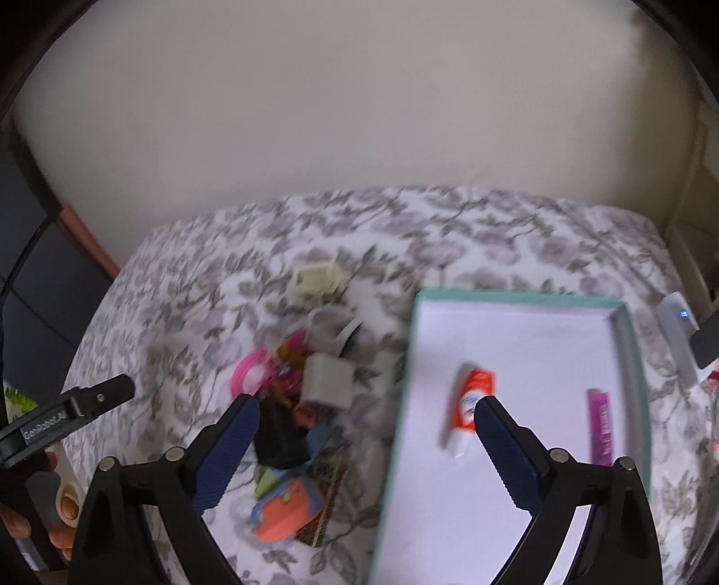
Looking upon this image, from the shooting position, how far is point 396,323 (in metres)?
0.279

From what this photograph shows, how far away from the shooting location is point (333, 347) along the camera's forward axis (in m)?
0.240

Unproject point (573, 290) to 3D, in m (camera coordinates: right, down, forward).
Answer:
(0.234, -0.031, 0.245)

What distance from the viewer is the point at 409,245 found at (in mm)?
330

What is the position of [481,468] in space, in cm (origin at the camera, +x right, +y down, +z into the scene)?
(9.3, 12.0, 18.3)

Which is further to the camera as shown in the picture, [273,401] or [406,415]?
[406,415]

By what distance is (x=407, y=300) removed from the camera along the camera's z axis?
290mm

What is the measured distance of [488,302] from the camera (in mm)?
246

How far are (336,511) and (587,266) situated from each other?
0.378 metres

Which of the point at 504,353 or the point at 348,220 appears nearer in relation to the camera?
the point at 504,353

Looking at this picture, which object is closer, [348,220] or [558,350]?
[558,350]

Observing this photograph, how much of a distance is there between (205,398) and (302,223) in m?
0.297

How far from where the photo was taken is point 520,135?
29.3 centimetres

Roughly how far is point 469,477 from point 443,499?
27mm

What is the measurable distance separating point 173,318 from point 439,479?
43.9cm

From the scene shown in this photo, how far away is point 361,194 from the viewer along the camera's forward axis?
424mm

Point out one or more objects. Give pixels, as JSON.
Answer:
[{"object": "tray", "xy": [628, 343]}]

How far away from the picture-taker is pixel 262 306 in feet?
1.093
